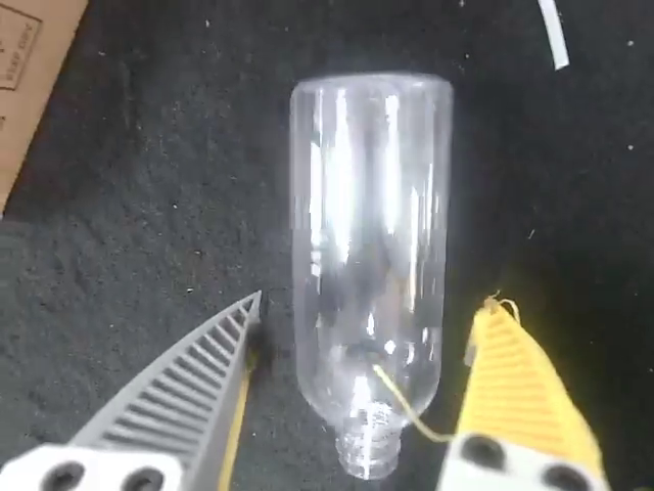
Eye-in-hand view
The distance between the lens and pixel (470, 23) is 0.145 meters.
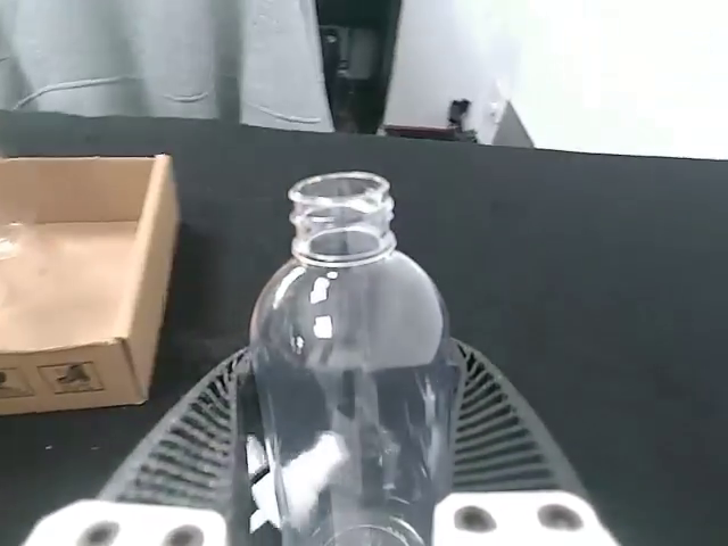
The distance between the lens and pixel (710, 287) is 0.341 meters.
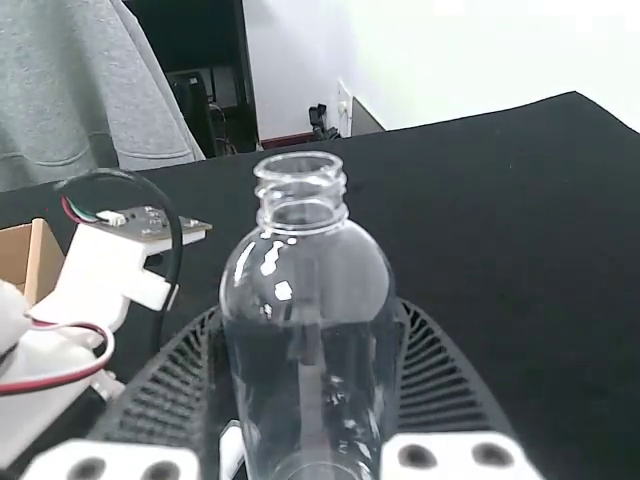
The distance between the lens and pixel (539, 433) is 0.233 meters.
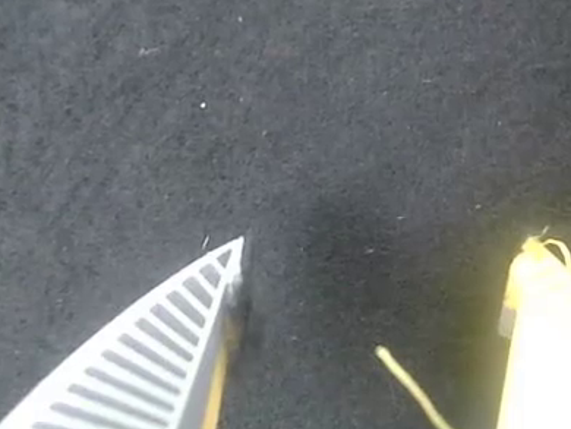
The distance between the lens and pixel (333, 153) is 0.145 meters.
